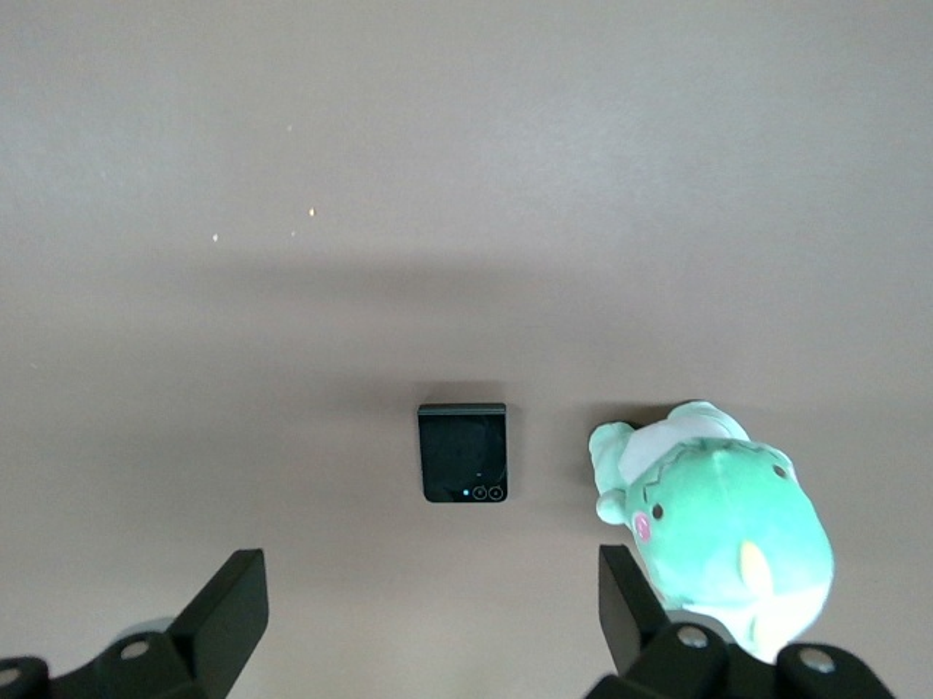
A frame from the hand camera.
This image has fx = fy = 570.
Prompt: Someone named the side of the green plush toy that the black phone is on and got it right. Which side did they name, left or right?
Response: Left

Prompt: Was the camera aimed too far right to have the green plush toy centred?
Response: No

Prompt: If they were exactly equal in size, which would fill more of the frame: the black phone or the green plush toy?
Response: The green plush toy

